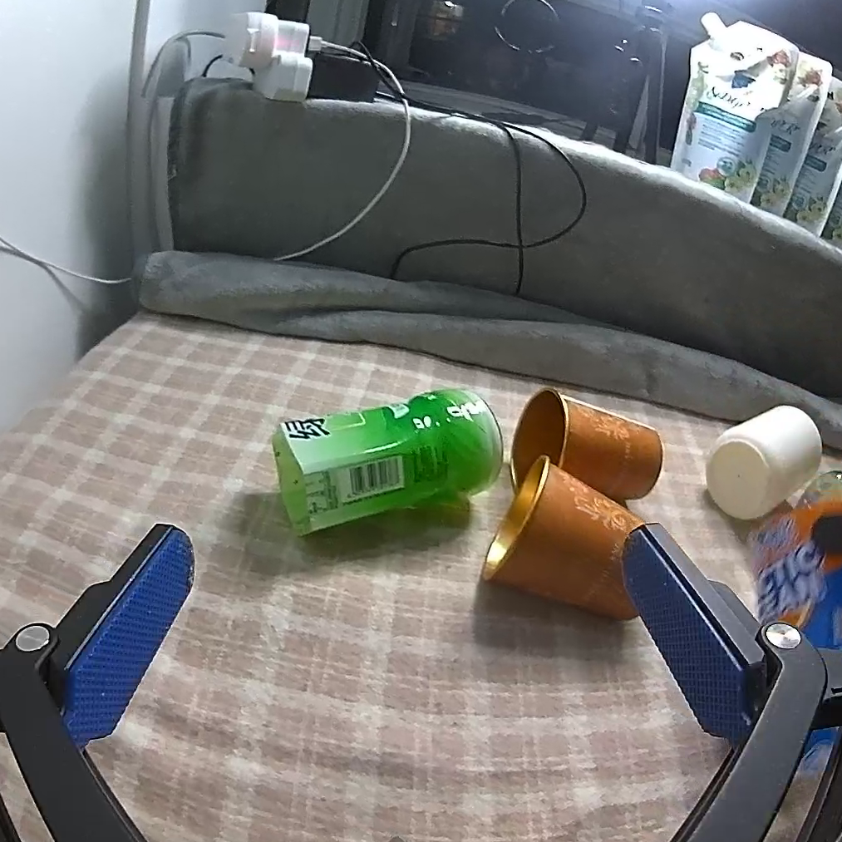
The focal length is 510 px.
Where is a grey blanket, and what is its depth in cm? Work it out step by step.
Position in the image: (462, 324)
Edge pixels: (512, 371), (527, 301)
Span in pixels = √((527 − 512)² + (371 − 301)²) = 72 px
Physical span ≈ 6.5 cm
Depth = focal length × physical span ÷ span in pixels = 510 × 6.5 ÷ 72 = 46.0 cm
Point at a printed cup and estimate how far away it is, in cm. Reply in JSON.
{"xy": [559, 541], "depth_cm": 22.4}
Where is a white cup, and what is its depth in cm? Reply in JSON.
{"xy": [762, 459], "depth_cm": 29.2}
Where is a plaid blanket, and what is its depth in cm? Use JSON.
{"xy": [337, 691], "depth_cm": 19.4}
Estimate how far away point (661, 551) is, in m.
0.09
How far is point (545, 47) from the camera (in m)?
0.97
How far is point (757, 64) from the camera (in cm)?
39.4
